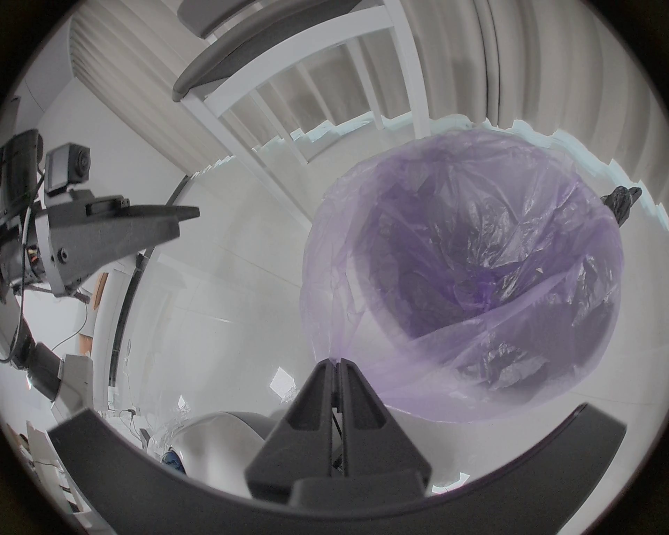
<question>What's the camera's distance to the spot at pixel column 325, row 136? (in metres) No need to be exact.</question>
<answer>0.74m</answer>
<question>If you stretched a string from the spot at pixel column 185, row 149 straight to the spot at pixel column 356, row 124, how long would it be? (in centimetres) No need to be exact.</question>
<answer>203cm</answer>
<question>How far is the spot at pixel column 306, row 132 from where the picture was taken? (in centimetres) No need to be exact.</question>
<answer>78cm</answer>
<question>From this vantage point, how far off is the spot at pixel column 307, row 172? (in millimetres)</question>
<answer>652mm</answer>
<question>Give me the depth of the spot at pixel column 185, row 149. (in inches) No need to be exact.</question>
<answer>56in</answer>
